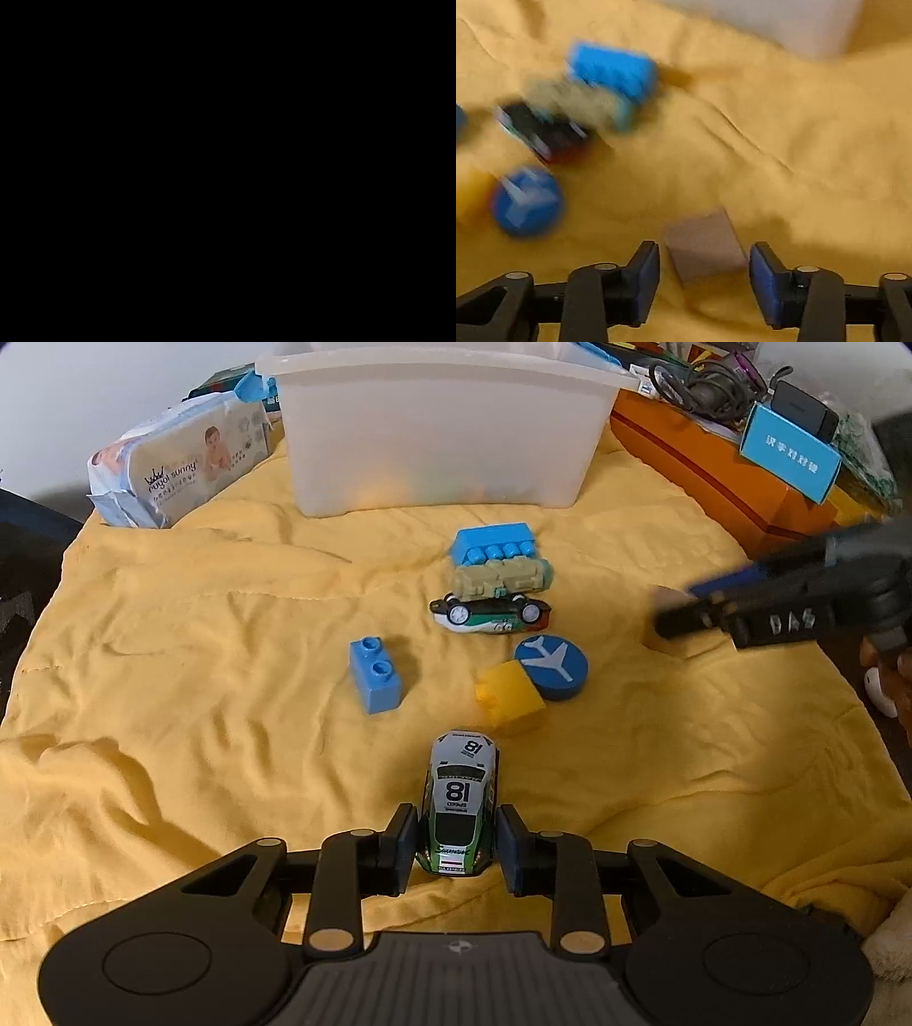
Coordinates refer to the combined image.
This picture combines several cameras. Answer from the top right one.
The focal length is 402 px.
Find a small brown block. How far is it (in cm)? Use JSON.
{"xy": [706, 245], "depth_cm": 16.7}
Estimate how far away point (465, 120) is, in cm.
23.2
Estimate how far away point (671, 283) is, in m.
0.17
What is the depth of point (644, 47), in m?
0.27
